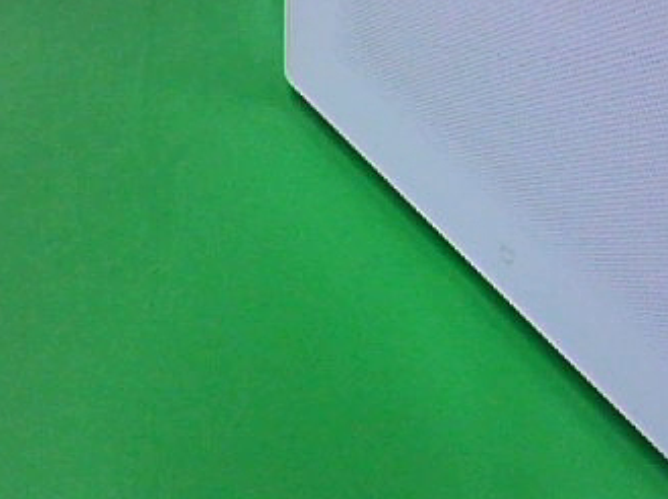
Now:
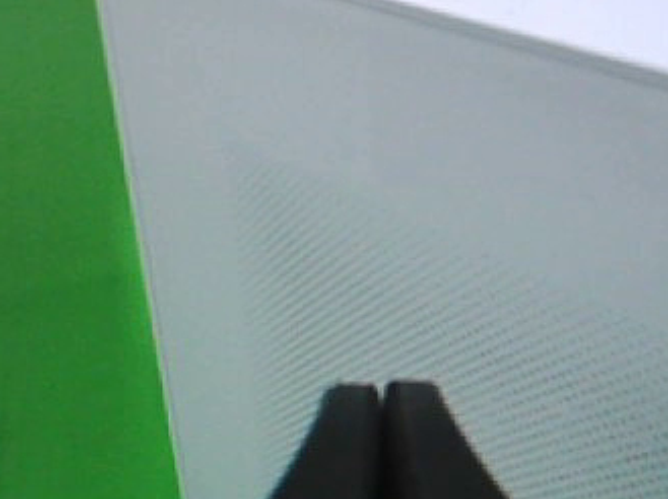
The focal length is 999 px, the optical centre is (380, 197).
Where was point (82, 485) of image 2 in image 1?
[211, 7]
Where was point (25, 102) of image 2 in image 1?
out of view
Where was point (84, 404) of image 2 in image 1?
out of view
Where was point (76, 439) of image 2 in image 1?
out of view
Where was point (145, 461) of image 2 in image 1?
[254, 1]
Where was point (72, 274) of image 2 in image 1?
out of view
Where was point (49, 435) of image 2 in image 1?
out of view
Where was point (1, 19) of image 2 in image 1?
out of view
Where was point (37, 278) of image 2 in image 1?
out of view
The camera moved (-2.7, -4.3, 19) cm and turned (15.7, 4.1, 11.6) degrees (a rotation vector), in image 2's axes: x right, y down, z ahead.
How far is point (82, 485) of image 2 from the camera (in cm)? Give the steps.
Same point in image 1: (211, 7)
Lens distortion: small
With the camera's turn undone = (211, 7) rotated by (-15.7, -4.1, -11.6) degrees = (131, 326)
Parallax in y = 326 - 485 = -159 px
Pixels from centre = 326 - 197 = 129 px
Depth = (focal length · move down - pixels from centre · move ahead) / parallax = (999 · (-4.3) - 129 · 19) / (-159) = (-4295.7 - 2451) / (-159) = -6746.7 / (-159) = 42.4 cm
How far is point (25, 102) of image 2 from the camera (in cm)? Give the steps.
Same point in image 1: out of view, so can't triangulate
Depth by eye ≈ 77.0 cm
